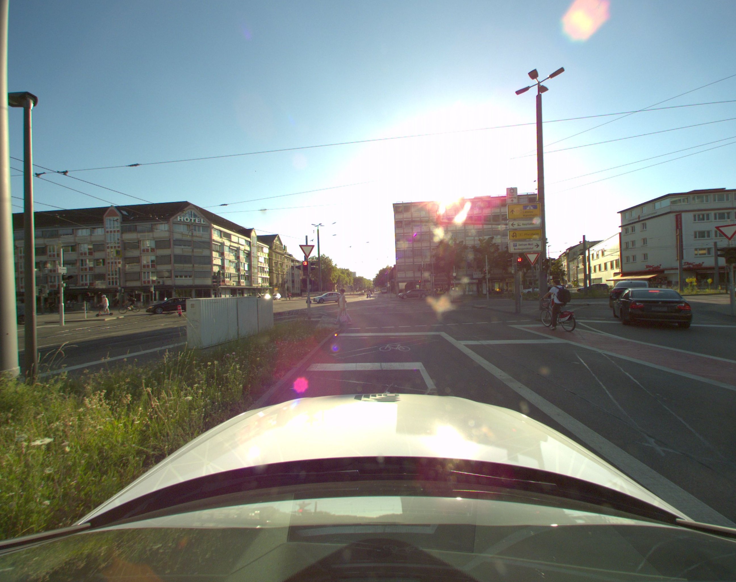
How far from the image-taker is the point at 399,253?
58.2m

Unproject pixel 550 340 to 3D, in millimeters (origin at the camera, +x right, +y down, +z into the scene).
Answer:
(4967, 1422, 7716)

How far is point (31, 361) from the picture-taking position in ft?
22.3

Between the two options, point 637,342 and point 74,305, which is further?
point 74,305

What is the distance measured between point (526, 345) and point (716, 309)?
55.7 ft

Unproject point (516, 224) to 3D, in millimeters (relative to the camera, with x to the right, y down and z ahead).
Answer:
(8215, -3636, 15743)

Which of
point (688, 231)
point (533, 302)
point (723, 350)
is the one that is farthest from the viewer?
point (688, 231)

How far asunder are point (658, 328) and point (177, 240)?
65.1 metres

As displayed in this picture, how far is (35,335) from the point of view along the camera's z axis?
1233cm

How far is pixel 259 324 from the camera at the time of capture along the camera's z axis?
802 centimetres

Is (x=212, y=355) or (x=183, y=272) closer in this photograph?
(x=212, y=355)

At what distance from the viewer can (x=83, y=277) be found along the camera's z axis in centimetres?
5405

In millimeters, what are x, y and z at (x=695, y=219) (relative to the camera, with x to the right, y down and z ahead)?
(53756, -11454, 45878)

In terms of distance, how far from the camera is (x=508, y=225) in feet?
50.8

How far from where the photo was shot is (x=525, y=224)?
15.7 meters

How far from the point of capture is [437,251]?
54048 mm

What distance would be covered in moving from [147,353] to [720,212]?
246 feet

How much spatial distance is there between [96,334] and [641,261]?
7476 cm

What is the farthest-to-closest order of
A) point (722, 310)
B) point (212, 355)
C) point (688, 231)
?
point (688, 231)
point (722, 310)
point (212, 355)

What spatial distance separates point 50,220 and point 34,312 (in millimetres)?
60736

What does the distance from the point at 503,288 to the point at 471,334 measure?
52.4 meters

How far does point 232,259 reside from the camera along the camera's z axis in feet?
215

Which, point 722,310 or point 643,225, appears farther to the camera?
point 643,225
